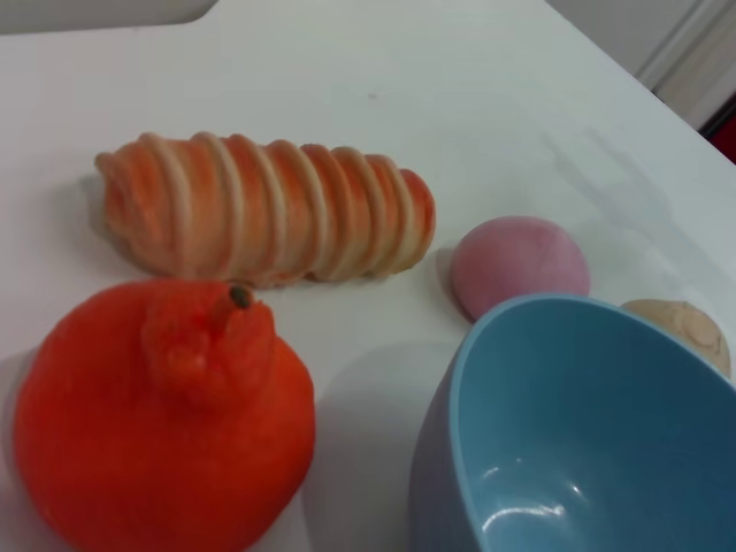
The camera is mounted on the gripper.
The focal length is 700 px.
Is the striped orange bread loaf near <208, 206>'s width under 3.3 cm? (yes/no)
No
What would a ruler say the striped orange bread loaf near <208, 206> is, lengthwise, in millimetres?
138 mm or so.
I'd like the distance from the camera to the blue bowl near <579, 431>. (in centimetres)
About 26.6 cm from the camera.
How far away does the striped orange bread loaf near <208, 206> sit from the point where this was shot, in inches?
Roughly 10.0 in from the viewpoint.
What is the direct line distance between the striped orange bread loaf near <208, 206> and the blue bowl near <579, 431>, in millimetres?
Roughly 161 mm.
